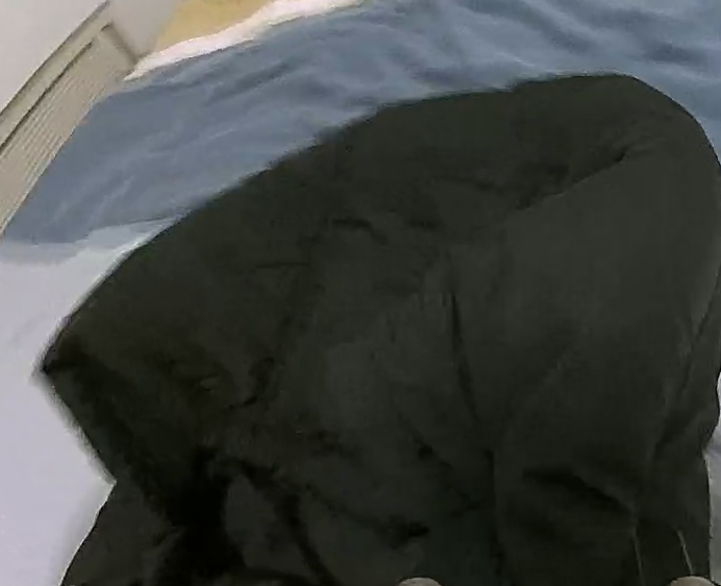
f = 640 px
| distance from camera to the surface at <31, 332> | 21 in |
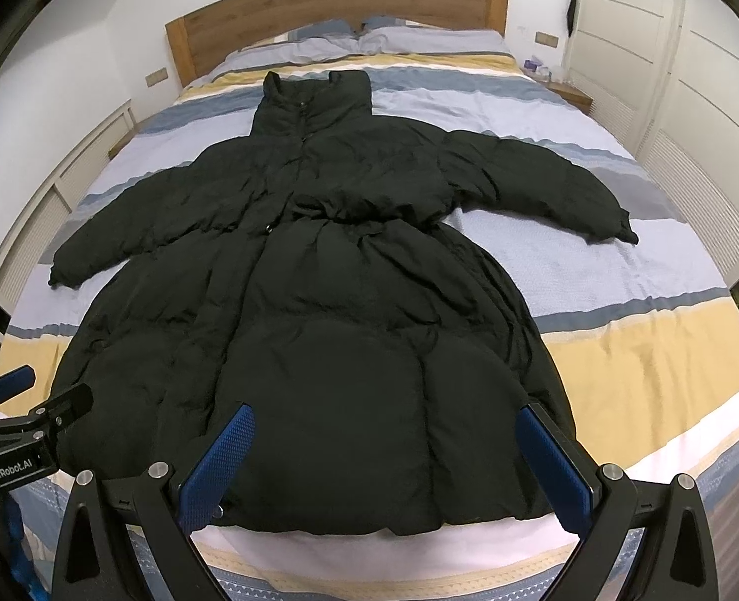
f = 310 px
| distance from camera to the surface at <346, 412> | 8 in |
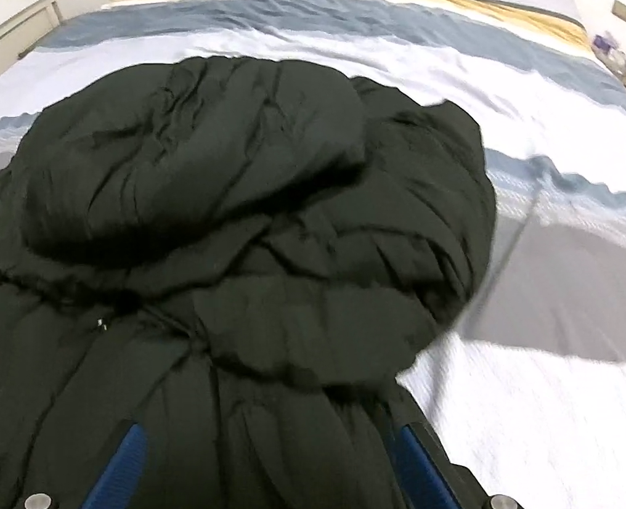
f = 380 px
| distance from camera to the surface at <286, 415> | 7 in |
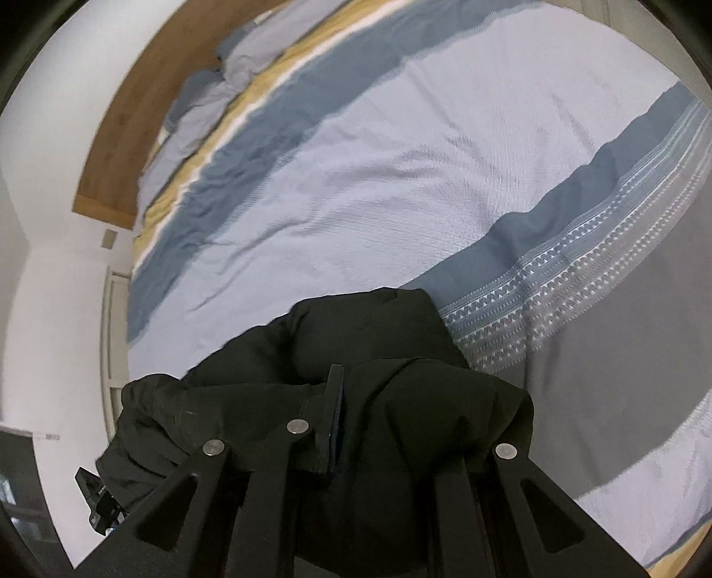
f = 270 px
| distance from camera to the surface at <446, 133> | 9 in |
